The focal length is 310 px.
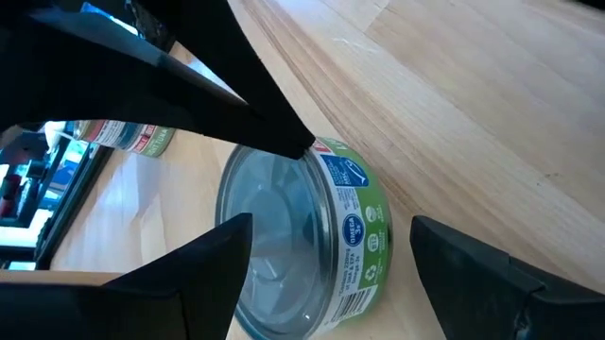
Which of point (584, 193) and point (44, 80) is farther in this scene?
point (584, 193)

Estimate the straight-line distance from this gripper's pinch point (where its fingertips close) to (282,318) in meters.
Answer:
0.04

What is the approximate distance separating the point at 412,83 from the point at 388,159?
0.122 ft

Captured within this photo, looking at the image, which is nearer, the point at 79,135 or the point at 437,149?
the point at 437,149

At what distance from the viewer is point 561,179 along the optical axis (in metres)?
0.10

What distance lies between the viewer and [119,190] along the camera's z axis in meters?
0.41

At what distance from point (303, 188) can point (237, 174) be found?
0.159 ft

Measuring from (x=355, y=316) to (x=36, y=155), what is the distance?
2.49 m

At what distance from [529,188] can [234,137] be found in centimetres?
9.7

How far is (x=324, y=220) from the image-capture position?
9.9 centimetres

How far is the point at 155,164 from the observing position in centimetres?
34.0

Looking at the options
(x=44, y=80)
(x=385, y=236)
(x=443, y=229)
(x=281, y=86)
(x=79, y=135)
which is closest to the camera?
(x=44, y=80)

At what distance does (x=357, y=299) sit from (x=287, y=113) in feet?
0.23

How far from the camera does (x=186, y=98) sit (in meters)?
0.08

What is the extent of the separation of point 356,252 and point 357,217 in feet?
0.04

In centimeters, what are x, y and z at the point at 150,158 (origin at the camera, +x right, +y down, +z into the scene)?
(-18.1, -1.7, 35.7)

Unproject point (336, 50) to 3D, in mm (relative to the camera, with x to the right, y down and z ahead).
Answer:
(19, -74, 184)

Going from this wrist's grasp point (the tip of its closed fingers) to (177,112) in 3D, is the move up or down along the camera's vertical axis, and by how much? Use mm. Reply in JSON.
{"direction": "up", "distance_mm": 35}

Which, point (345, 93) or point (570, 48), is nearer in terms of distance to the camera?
point (570, 48)

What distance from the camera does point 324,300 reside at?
0.319ft

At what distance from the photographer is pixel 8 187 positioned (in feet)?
6.62

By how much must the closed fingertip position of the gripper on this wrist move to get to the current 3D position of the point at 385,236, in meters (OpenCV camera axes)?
(0.019, 0.004, 0.002)

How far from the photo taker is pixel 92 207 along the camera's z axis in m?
0.48

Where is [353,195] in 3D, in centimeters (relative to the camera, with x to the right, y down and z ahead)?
(1.6, 0.8, 10.4)

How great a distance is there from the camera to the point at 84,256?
0.44 meters

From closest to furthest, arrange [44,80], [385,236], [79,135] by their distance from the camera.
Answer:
1. [44,80]
2. [385,236]
3. [79,135]

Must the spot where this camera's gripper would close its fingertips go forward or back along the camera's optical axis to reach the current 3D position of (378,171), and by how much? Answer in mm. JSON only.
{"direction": "forward", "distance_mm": 33}
